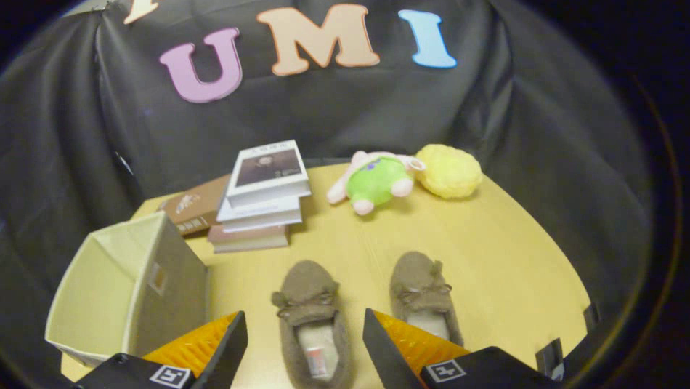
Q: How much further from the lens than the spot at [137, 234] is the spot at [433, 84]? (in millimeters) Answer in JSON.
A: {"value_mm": 446}
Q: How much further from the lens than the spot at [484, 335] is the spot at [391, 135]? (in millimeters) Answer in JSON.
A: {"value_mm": 595}
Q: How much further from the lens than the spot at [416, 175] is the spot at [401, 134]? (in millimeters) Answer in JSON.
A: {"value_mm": 236}
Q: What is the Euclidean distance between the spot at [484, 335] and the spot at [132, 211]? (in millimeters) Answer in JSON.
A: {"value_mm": 1299}
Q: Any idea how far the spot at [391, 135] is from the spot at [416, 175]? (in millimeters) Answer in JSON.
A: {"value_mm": 305}
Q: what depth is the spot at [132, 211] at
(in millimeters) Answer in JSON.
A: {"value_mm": 768}
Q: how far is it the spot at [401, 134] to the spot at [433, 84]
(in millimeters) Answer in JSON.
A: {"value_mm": 260}
